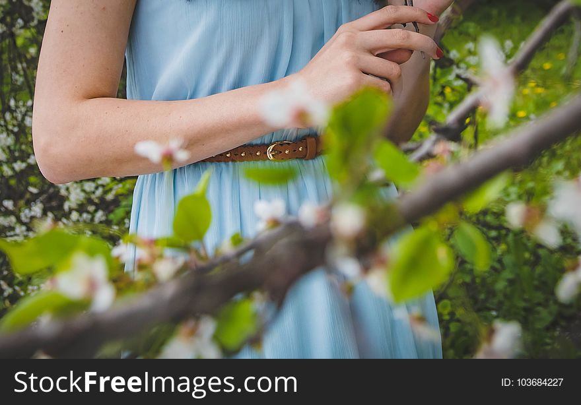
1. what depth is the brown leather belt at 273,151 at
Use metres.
0.714 metres
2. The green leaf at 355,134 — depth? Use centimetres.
35.4 centimetres
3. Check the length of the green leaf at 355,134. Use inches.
1.7 inches
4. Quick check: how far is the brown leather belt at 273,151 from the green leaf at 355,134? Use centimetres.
36.3 centimetres
